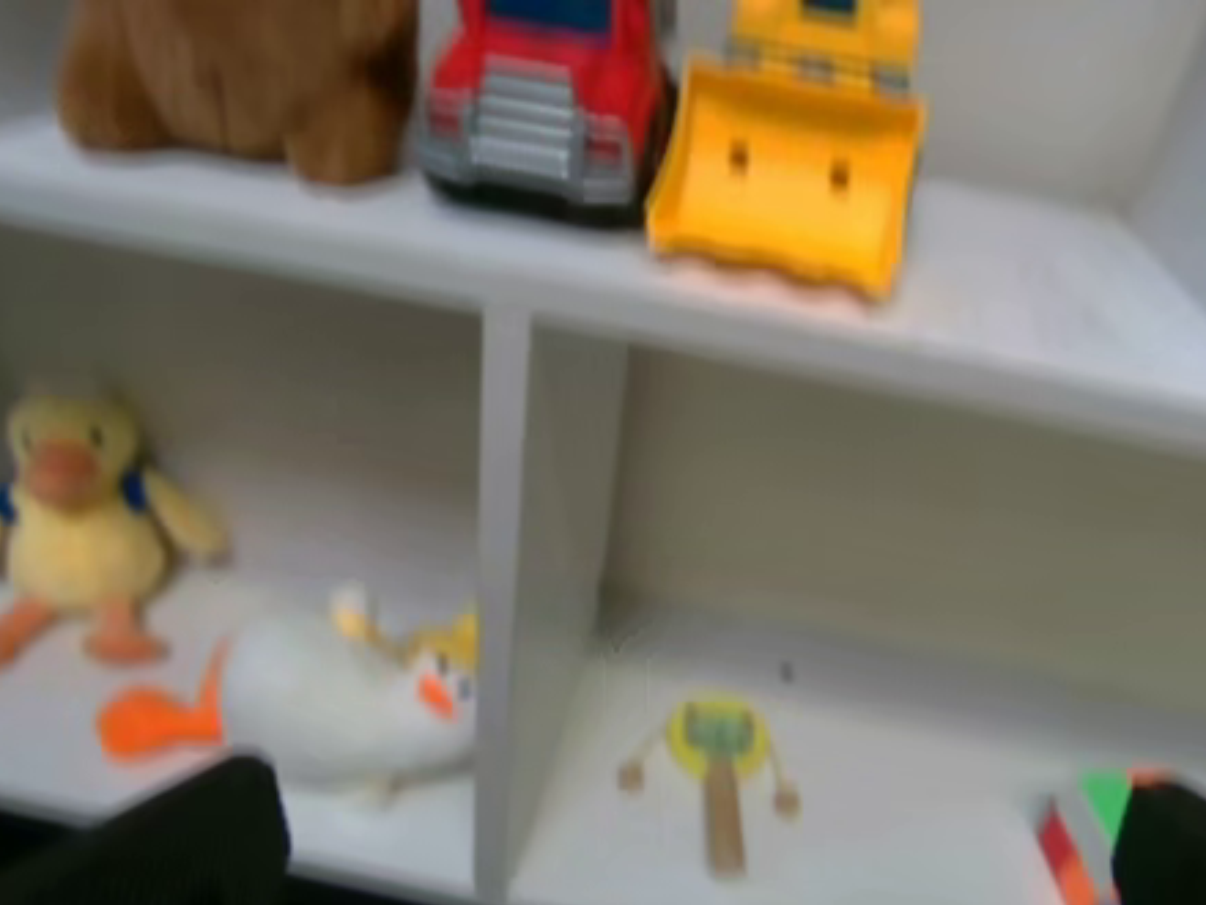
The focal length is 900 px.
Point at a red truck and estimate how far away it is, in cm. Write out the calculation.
Location: (555, 97)
Endpoints: (426, 90), (663, 111)
Size in pixels = √((663 - 426)² + (111 - 90)²) = 238 px
Real size ≈ 7.3 cm
Distance from the camera = focal length × real size / size in pixels = 900 × 7.3 / 238 = 27.6 cm
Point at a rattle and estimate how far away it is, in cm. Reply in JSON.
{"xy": [716, 769], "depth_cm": 44.3}
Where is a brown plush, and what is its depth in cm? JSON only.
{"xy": [253, 69], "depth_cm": 27.0}
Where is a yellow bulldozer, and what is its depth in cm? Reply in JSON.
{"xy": [798, 149], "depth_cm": 27.8}
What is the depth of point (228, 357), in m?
0.457
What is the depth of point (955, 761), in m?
0.475
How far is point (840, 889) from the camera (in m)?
0.400
